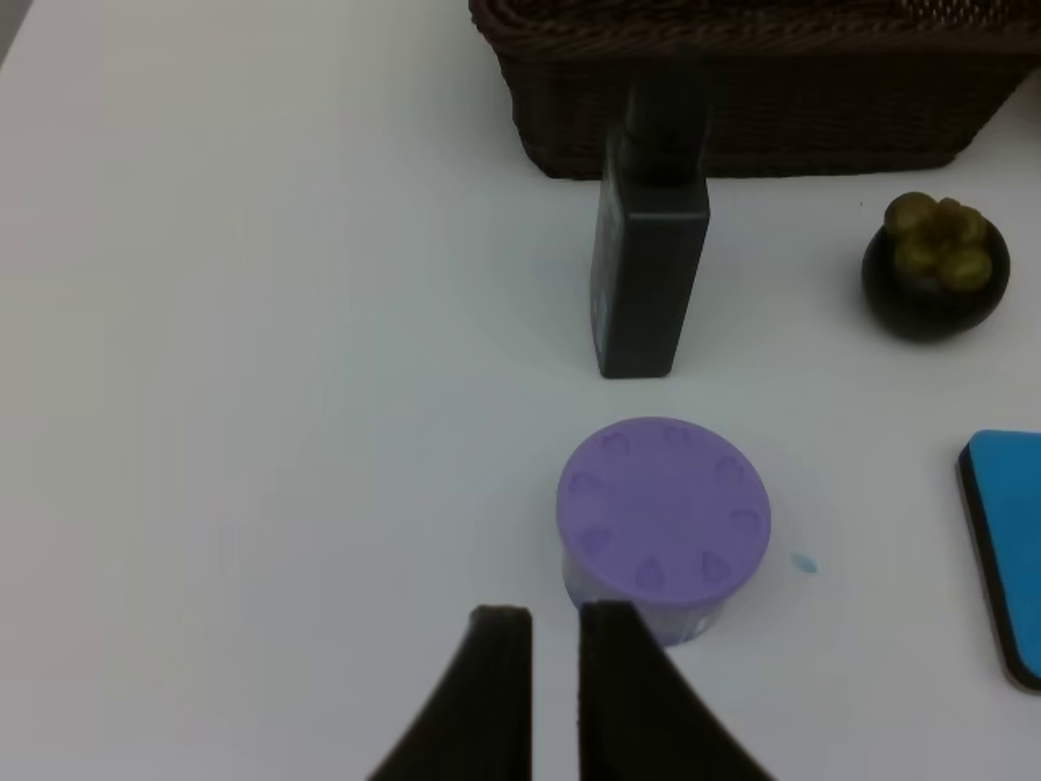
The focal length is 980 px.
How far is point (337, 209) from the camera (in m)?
0.509
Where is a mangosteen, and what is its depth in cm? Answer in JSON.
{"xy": [934, 267], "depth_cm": 42.8}
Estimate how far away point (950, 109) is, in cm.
48.5
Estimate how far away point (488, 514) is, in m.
0.406
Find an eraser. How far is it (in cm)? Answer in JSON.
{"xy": [1006, 547], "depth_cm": 39.0}
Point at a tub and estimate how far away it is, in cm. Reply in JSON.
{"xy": [666, 513], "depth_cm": 34.9}
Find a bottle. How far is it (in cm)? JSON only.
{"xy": [651, 261], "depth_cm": 38.4}
